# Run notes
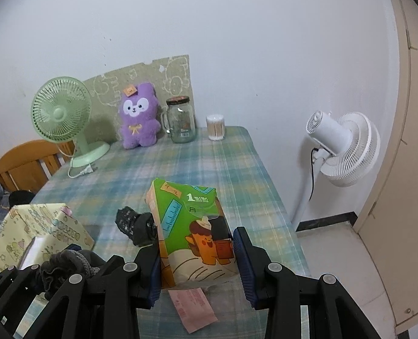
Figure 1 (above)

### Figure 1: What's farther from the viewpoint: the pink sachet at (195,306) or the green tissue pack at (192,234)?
The pink sachet

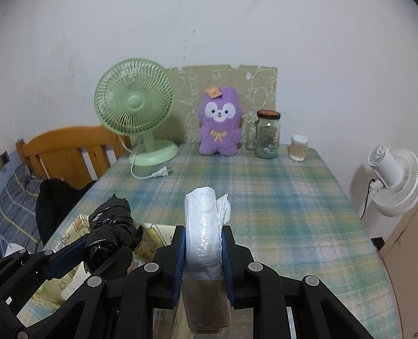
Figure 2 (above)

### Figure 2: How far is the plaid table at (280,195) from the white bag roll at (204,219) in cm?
34.2 cm

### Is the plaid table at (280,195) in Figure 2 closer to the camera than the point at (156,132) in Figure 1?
Yes

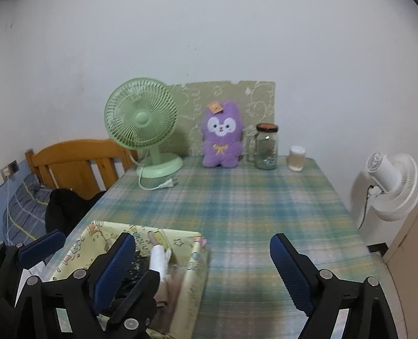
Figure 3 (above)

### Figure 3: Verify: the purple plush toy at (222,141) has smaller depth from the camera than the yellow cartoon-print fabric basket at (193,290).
No

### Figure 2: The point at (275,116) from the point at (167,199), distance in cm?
36.8 cm

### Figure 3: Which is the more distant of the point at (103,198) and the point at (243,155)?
The point at (243,155)

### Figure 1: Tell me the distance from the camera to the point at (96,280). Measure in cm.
6.2 cm

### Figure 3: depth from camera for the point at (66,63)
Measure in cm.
57.9 cm

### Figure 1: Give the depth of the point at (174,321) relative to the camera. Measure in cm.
16.5 cm

